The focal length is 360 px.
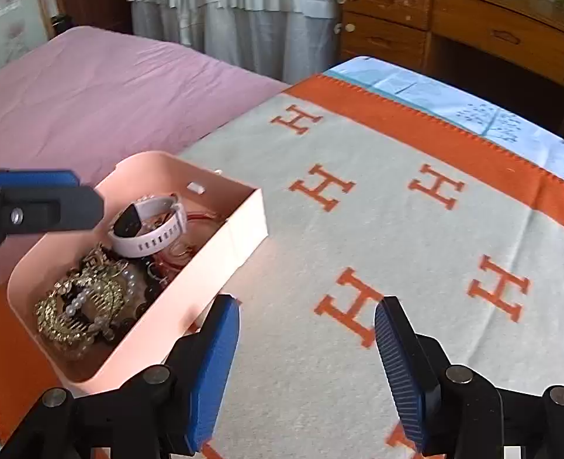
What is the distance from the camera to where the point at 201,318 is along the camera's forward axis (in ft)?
0.775

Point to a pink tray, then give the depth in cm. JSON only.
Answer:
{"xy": [227, 238], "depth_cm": 23.5}

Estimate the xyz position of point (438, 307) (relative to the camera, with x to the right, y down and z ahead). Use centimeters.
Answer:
(10.8, 5.5, 22.8)

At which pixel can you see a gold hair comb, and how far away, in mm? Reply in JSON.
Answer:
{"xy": [80, 308], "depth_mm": 232}

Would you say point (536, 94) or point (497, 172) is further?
point (536, 94)

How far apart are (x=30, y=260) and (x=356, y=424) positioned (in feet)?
0.847

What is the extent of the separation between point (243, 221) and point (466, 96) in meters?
0.383

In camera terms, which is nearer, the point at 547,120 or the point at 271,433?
the point at 271,433

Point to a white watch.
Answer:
[154, 226]

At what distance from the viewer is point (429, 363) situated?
0.079 m

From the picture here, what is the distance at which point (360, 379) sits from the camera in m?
0.201

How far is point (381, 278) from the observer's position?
24.8cm

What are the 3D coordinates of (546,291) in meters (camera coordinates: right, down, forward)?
(0.206, 0.051, 0.222)

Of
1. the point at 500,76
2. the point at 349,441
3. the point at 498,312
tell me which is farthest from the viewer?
the point at 500,76

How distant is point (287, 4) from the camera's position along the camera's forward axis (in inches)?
44.70

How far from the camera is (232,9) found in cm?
133.3

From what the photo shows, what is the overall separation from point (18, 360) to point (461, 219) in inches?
15.23

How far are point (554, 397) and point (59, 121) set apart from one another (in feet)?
3.154

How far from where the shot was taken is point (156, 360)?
0.211m

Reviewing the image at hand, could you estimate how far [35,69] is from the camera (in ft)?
3.569
